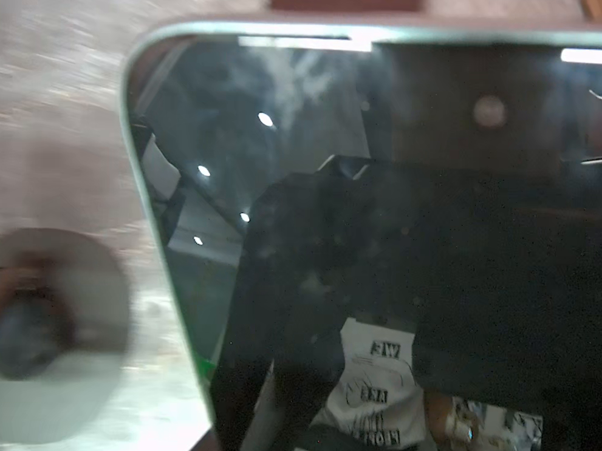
Prompt: What depth does the camera see point x=311, y=5 at?
Response: The distance from the camera to point x=311, y=5 is 18.6 cm.

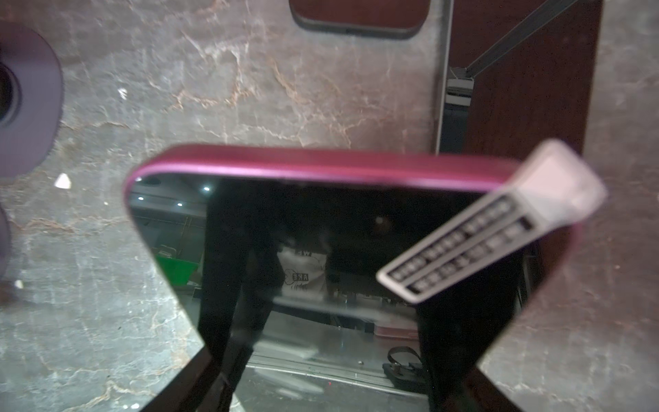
Prompt: What depth does the camera see point x=560, y=306 at?
Response: The distance from the camera to point x=560, y=306 is 12.3 cm.

